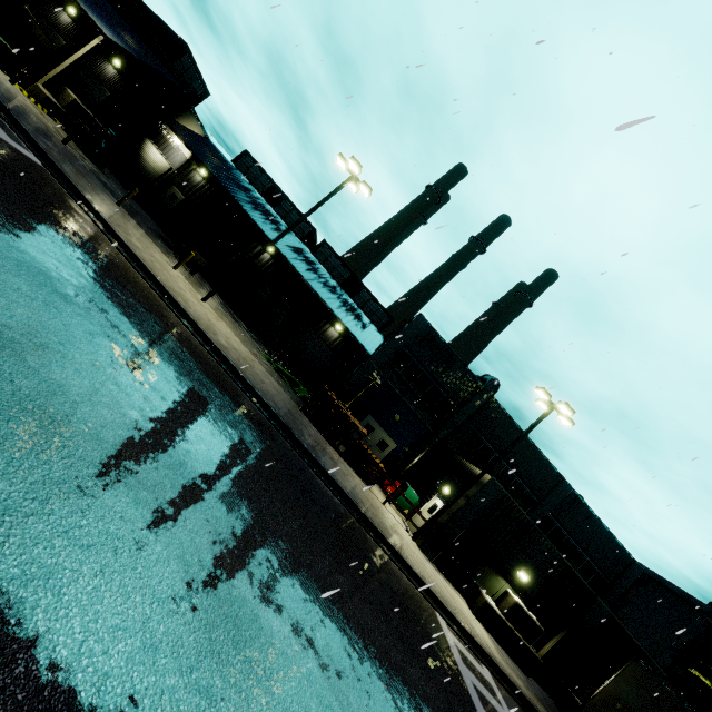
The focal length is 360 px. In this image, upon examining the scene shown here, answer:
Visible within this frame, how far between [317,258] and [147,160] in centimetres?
1627

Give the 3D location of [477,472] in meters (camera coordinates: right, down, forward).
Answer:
(6.59, 6.29, 19.27)

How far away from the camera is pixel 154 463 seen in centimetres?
516

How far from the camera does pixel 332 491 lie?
1230 centimetres

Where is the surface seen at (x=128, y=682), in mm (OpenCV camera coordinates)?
(-1797, 2580, 2812)

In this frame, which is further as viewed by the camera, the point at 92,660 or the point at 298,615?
the point at 298,615

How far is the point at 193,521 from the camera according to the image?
493 cm

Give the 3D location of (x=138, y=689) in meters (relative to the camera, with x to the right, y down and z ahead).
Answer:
(-1.73, 2.66, 2.84)

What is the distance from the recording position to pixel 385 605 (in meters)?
8.71

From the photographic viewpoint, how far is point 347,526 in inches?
431

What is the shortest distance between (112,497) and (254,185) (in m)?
37.8

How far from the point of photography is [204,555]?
181 inches

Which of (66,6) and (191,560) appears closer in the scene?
(191,560)

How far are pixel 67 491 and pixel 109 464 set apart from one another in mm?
781

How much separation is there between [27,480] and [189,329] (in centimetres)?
946

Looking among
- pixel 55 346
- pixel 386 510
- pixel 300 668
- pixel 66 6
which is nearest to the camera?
pixel 300 668

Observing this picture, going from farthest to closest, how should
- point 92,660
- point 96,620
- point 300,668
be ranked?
point 300,668, point 96,620, point 92,660

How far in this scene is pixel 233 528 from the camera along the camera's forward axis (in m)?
5.62

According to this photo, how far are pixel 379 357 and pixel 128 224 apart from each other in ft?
53.7

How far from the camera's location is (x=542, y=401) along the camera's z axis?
18.7m

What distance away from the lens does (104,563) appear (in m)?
3.38

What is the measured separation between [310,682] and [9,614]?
11.9ft

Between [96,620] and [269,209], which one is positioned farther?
[269,209]
